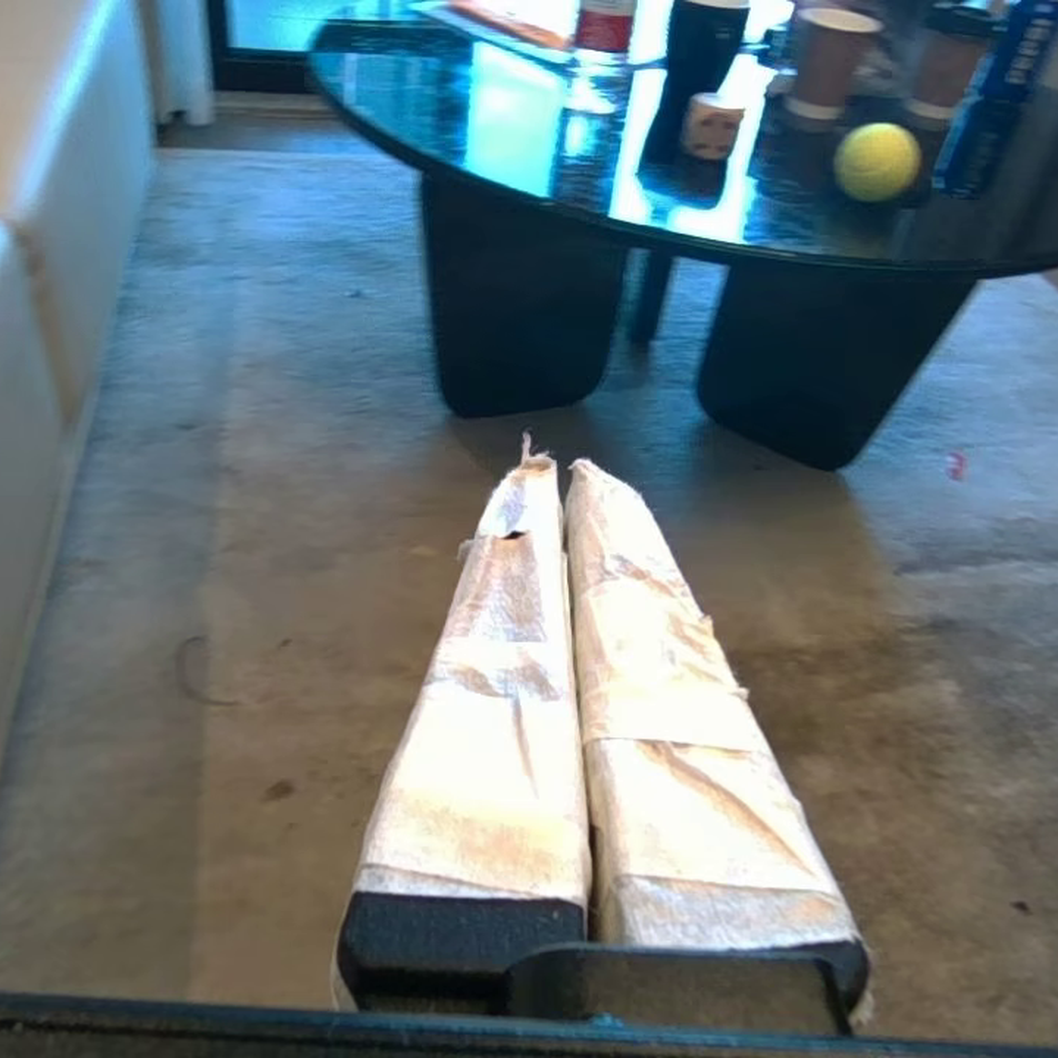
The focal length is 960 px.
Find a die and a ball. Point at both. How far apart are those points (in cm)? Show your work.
Die: at (711, 127), depth ≈ 89.5 cm
Ball: at (879, 159), depth ≈ 83.5 cm
Difference in the image plane ≈ 14.4 cm
Depth difference = 89.5 − 83.5 = 6.0 cm
Straight-line distance = √(difference in the image plane² + depth difference²) = √(14.4² + 6.0²) = 15.6 cm
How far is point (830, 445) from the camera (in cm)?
127.4
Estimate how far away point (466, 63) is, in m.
1.078
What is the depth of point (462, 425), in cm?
131.6
